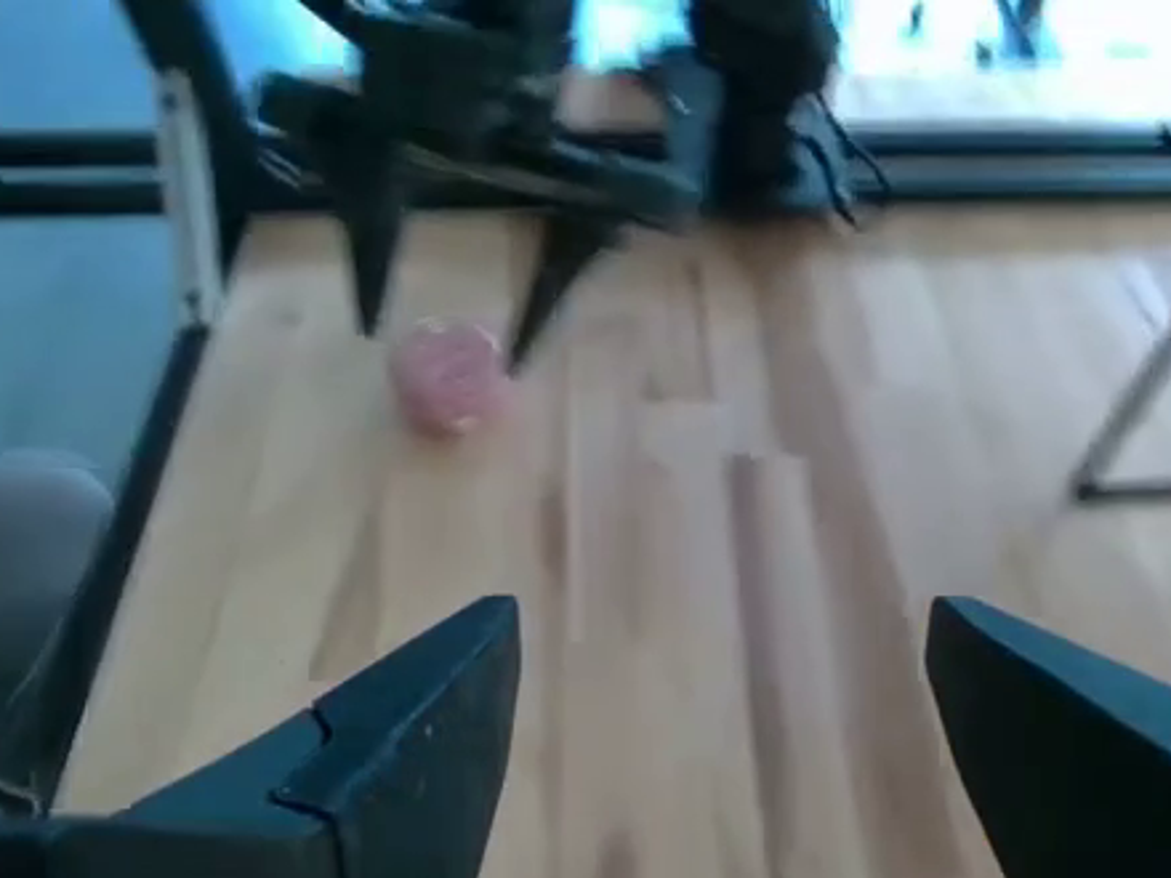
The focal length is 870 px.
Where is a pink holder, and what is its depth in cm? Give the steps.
Position in the image: (445, 373)
Endpoints: (448, 320), (448, 437)
Apparent span = 437 - 320 = 117 px
Real span ≈ 6.7 cm
Depth = focal length · real span / apparent span = 870 · 6.7 / 117 = 49.8 cm
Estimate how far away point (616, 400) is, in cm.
52.0
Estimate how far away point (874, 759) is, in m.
0.401
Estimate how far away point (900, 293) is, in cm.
57.7
